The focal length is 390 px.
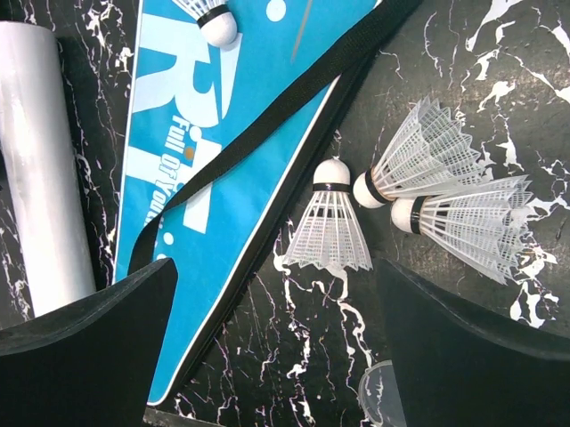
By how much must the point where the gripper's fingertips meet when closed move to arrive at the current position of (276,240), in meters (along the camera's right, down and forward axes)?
(-0.004, 0.002, 0.180)

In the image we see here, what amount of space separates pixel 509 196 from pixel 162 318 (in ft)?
0.622

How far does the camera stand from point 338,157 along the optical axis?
291 mm

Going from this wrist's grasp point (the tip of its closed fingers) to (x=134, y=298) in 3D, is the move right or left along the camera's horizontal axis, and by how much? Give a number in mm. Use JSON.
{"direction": "left", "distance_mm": 39}

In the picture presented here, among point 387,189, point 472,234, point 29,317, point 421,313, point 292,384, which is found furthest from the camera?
point 29,317

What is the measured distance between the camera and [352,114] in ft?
0.921

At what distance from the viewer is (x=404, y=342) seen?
11.8cm

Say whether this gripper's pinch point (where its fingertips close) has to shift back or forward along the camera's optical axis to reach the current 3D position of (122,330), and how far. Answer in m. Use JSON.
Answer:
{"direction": "back", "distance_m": 0.049}

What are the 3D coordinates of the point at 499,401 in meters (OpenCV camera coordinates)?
(0.038, 0.034, 0.068)

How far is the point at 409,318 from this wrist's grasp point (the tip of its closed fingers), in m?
0.054

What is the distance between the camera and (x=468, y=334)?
0.079 metres

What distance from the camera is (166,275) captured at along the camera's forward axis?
0.136m

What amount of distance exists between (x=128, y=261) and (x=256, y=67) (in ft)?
0.747

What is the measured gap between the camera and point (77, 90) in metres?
0.403

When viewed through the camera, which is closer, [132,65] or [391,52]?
[391,52]

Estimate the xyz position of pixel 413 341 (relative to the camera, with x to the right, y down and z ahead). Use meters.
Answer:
(0.037, 0.037, 0.111)

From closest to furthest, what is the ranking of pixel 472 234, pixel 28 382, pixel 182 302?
pixel 28 382
pixel 472 234
pixel 182 302

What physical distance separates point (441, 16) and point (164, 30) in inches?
8.57

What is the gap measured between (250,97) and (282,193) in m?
0.080

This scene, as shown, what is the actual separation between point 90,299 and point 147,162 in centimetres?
27.8

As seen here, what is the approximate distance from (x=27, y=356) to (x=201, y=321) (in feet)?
1.033

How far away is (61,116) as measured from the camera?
1.287 ft

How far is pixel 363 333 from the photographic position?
0.308 m

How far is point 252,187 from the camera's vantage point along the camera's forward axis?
1.031 feet

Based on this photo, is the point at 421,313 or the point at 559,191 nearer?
the point at 421,313

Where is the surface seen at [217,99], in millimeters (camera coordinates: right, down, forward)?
(-56, -94, 317)
